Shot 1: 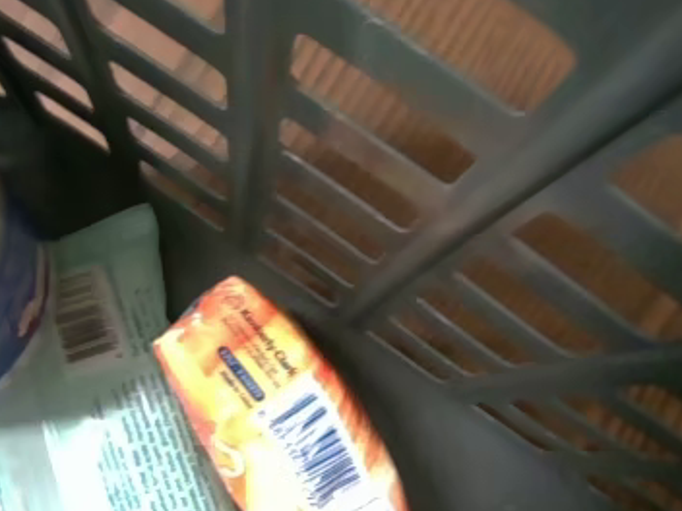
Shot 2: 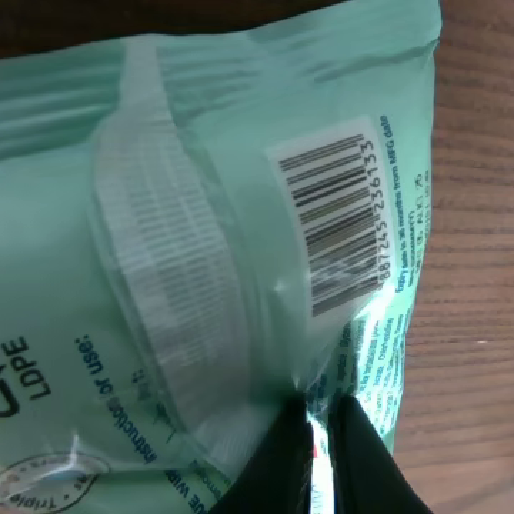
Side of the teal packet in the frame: left.
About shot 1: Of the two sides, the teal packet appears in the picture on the left.
